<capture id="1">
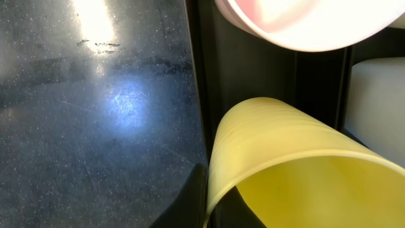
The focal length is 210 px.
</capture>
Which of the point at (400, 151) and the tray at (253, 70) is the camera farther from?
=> The tray at (253, 70).
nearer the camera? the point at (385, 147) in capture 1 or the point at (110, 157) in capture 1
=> The point at (385, 147) in capture 1.
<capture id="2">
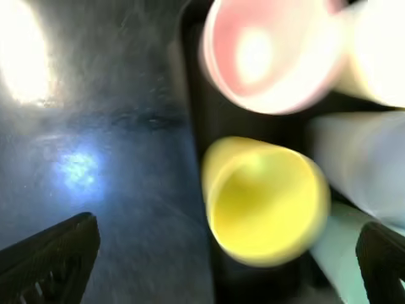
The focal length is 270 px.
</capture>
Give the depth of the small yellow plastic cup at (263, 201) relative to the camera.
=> 204 mm.
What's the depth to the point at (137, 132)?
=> 239 mm.
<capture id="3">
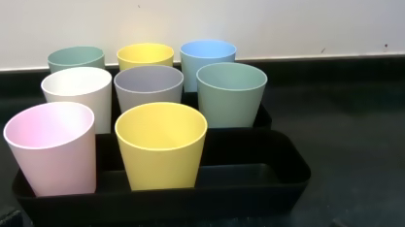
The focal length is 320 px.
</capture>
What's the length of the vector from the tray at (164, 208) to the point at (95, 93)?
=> 139 mm.
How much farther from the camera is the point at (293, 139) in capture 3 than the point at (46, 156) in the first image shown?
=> 233 mm.
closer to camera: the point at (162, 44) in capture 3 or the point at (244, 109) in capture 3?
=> The point at (244, 109) in capture 3.
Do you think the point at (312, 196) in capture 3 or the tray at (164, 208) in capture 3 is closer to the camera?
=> The tray at (164, 208) in capture 3.
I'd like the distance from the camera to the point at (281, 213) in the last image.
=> 297 mm.
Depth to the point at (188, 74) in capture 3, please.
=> 416 mm.
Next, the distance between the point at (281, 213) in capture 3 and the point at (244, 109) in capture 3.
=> 108 mm.
